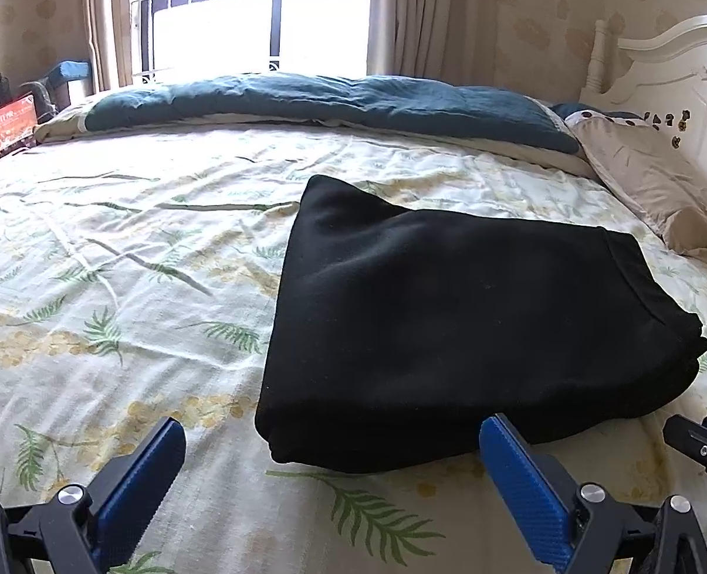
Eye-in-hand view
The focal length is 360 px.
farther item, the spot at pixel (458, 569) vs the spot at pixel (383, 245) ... spot at pixel (383, 245)
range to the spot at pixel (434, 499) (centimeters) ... 15.0
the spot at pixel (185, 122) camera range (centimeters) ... 76.8
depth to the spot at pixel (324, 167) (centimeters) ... 51.1
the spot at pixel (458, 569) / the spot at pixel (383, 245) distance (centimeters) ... 18.8
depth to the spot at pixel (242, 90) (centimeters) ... 73.5
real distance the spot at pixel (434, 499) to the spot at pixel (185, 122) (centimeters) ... 92.7
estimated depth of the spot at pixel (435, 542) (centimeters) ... 13.2
